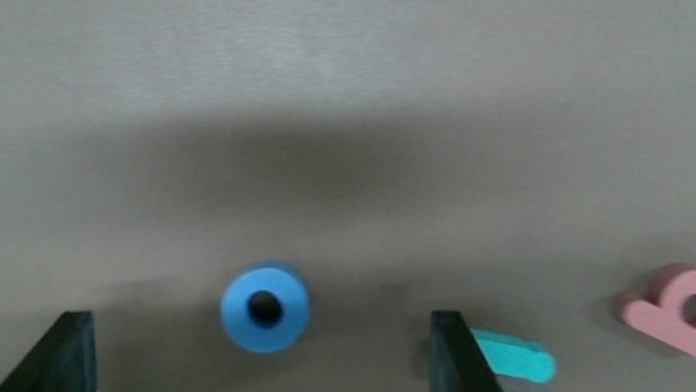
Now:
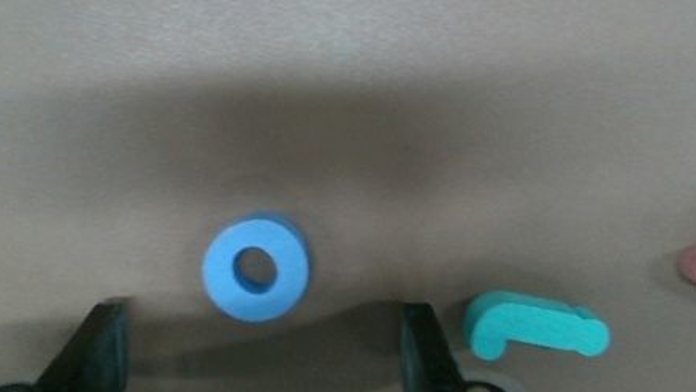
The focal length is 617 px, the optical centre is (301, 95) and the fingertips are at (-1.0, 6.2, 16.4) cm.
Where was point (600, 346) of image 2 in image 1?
[546, 375]
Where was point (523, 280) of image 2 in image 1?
[486, 318]
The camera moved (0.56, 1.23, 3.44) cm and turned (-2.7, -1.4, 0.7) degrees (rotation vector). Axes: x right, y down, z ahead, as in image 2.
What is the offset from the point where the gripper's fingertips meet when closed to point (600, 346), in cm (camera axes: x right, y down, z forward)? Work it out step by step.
Match in image 1: (546, 375)
Lens distortion: small
Without the rotation = (546, 375) rotated by (2.7, 1.4, -0.7) degrees = (562, 340)
Disparity in x = 562 - 600 = -38 px
Pixels from centre = 562 - 301 = 261 px
Depth = (focal length × move right - pixels from centre × move ahead) / disparity = (617 × 0.56 - 261 × 3.44) / (-38) = (345.52 - 897.84) / (-38) = -552.32 / (-38) = 14.5 cm
Right of the camera = (x - centre x) × depth / focal length = (600 - 301) × 14.5 / 617 = 7.0 cm
Down from the camera = (y - centre y) × depth / focal length = (346 - 95) × 14.5 / 617 = 5.9 cm
Offset = (right, down, depth) - fingertips = (7.0, 5.9, 14.5) - (-1.0, 6.2, 16.4) = (8.0, -0.3, -1.9) cm
Would closing now pinch that exact spot? no
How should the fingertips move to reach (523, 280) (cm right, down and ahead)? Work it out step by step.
Match in image 1: (486, 318)
Lens distortion: small
Without the rotation = (486, 318) rotated by (2.7, 1.4, -0.7) degrees = (502, 285)
Disparity in x = 502 - 523 = -21 px
Pixels from centre = 502 - 301 = 201 px
Depth = (focal length × move right - pixels from centre × move ahead) / disparity = (617 × 0.56 - 201 × 3.44) / (-21) = (345.52 - 691.44) / (-21) = -345.92 / (-21) = 16.5 cm
Right of the camera = (x - centre x) × depth / focal length = (523 - 301) × 16.5 / 617 = 5.9 cm
Down from the camera = (y - centre y) × depth / focal length = (280 - 95) × 16.5 / 617 = 4.9 cm
Offset = (right, down, depth) - fingertips = (5.9, 4.9, 16.5) - (-1.0, 6.2, 16.4) = (6.9, -1.3, 0.1) cm
Would closing now pinch that exact spot? no
